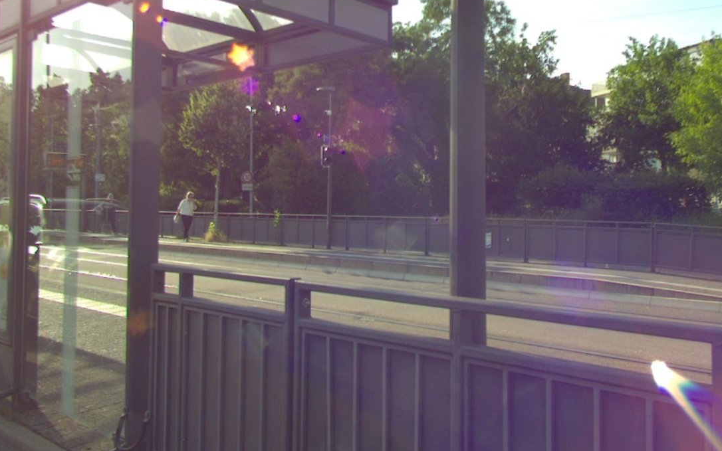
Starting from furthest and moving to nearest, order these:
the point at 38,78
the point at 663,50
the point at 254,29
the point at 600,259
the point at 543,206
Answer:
the point at 663,50, the point at 543,206, the point at 600,259, the point at 254,29, the point at 38,78

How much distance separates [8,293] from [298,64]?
20.3 feet

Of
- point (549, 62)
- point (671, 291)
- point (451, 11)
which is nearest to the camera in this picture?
point (451, 11)

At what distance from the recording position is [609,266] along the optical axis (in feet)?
45.1

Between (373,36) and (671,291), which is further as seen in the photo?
(671,291)

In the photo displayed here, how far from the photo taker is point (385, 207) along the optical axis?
3278cm

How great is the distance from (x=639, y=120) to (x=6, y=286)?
27.5 m

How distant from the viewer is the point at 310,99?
28.6 m

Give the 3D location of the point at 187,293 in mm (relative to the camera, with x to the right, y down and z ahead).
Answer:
(-3004, 1129, 11741)

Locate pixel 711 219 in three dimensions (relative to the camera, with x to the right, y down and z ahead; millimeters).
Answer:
(11823, -192, 21970)

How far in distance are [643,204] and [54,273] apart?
18.7 metres

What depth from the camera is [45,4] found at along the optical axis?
12.3ft

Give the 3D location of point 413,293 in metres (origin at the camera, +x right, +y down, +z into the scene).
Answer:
(0.93, 1.16, 11.78)

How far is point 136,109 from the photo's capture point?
3.05 meters

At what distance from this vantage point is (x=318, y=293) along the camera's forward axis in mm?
11854

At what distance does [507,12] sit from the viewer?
1.99 metres

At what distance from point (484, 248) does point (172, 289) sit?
713 centimetres

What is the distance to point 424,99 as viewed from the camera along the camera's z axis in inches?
1160

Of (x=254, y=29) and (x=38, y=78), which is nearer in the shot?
(x=38, y=78)

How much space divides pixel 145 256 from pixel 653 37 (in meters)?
25.4

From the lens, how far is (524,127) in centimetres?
3290

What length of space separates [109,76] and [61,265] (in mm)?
11909
